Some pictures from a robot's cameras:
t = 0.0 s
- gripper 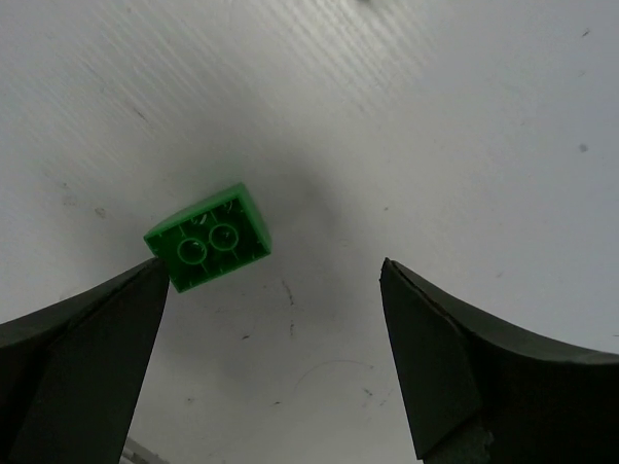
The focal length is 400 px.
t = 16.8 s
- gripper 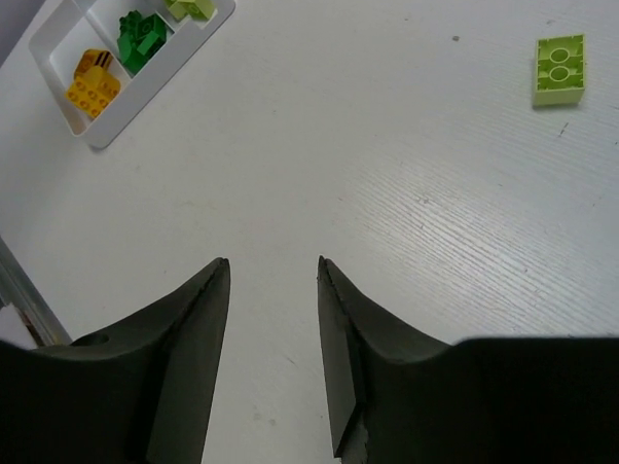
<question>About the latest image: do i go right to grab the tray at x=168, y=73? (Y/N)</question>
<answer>N</answer>
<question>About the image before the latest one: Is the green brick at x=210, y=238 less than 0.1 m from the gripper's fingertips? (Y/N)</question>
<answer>Y</answer>
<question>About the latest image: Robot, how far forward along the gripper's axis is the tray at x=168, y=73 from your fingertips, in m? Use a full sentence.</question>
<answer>The remaining forward travel before the fingers are even with the tray at x=168, y=73 is 0.384 m.</answer>
